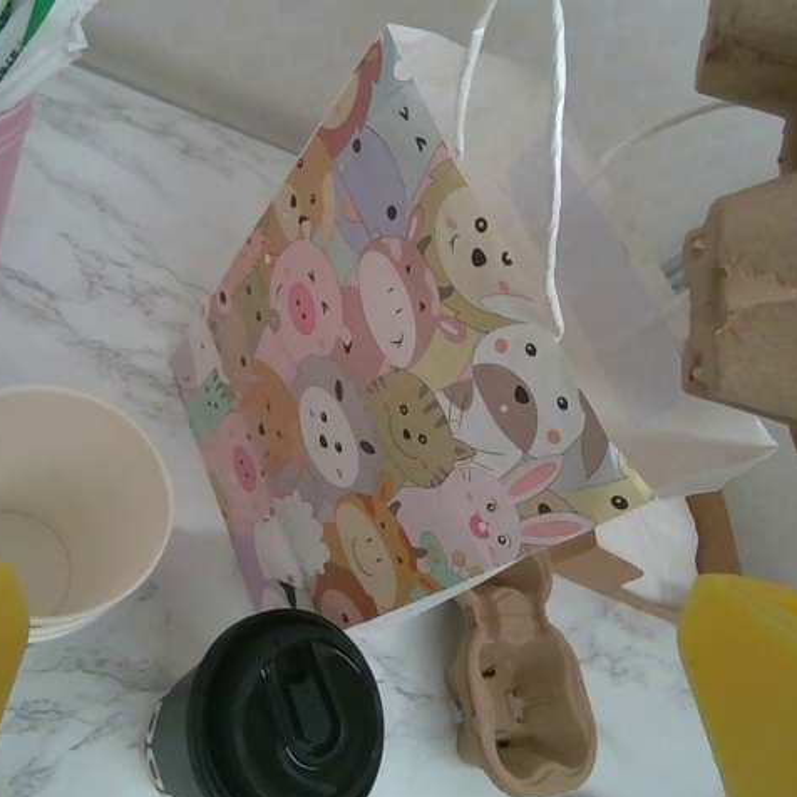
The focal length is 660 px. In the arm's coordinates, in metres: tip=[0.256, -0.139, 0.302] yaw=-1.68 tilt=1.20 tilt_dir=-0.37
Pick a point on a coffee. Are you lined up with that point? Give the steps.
Coffee: at (270, 712)
Where the gripper would land if lowered vertically: (4, 766)
Gap right in the image ≈ 0.071 m
Gap up in the image ≈ 0.015 m
Image right, in the arm's axes = (cos(yaw), sin(yaw)) = (cos(-1.68), sin(-1.68)) = (-0.109, -0.994)
Image up, in the arm's axes = (-sin(yaw), cos(yaw)) = (0.994, -0.109)
Move = gap right · image right + gap up · image up = 0.071 · (-0.109, -0.994) + 0.015 · (0.994, -0.109) = (0.007, -0.072) m
New position = tip + move = (0.256, -0.139) + (0.007, -0.072) = (0.263, -0.211) m
Distance to move = √(0.007² + (-0.072)²) = 0.072 m
Lined up (within 0.02 m)? 0.072 ≥ 0.02, so no
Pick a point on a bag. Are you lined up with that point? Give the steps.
Bag: at (451, 385)
Where the gripper would land if lowered vertically: (4, 766)
Gap right in the image ≈ 0.091 m
Gap up in the image ≈ 0.121 m
Image right, in the arm's axes = (cos(yaw), sin(yaw)) = (cos(-1.68), sin(-1.68)) = (-0.109, -0.994)
Image up, in the arm's axes = (-sin(yaw), cos(yaw)) = (0.994, -0.109)
Move = gap right · image right + gap up · image up = 0.091 · (-0.109, -0.994) + 0.121 · (0.994, -0.109) = (0.110, -0.104) m
New position = tip + move = (0.256, -0.139) + (0.110, -0.104) = (0.366, -0.243) m
Distance to move = √(0.110² + (-0.104)²) = 0.151 m
Lined up (within 0.02 m)? 0.151 ≥ 0.02, so no
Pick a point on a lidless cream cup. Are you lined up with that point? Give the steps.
Lidless cream cup: at (34, 511)
Where the gripper would land if lowered vertically: (4, 766)
Gap right in the image ≈ -0.023 m (measured parallel to the ground, though from here the point appears right of the landing spot)
Gap up in the image ≈ 0.104 m
Image right, in the arm's axes = (cos(yaw), sin(yaw)) = (cos(-1.68), sin(-1.68)) = (-0.109, -0.994)
Image up, in the arm's axes = (-sin(yaw), cos(yaw)) = (0.994, -0.109)
Move = gap right · image right + gap up · image up = -0.023 · (-0.109, -0.994) + 0.104 · (0.994, -0.109) = (0.106, 0.012) m
New position = tip + move = (0.256, -0.139) + (0.106, 0.012) = (0.362, -0.127) m
Distance to move = √(0.106² + 0.012²) = 0.107 m
Lined up (within 0.02 m)? 0.107 ≥ 0.02, so no
